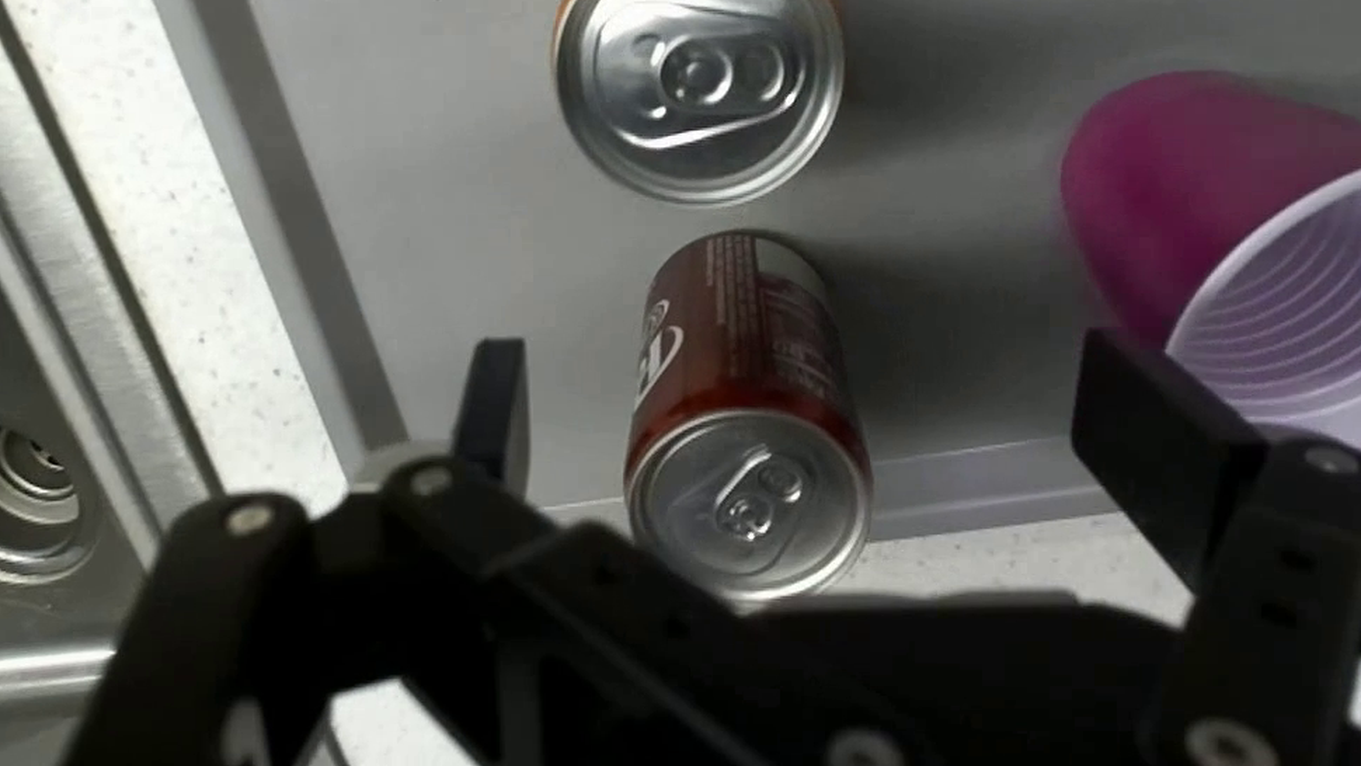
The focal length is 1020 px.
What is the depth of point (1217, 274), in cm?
17.9
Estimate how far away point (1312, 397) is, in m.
0.24
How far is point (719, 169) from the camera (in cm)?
19.8
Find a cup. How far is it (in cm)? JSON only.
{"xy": [1218, 201], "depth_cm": 19.8}
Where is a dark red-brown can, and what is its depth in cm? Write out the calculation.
Position in the image: (740, 371)
Opposite edges: (632, 416), (856, 416)
Span in pixels = 856 - 632 = 224 px
Actual span ≈ 5.1 cm
Distance from the camera = focal length × actual span / span in pixels = 1020 × 5.1 / 224 = 23.2 cm
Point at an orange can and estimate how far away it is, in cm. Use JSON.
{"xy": [699, 61], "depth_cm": 18.9}
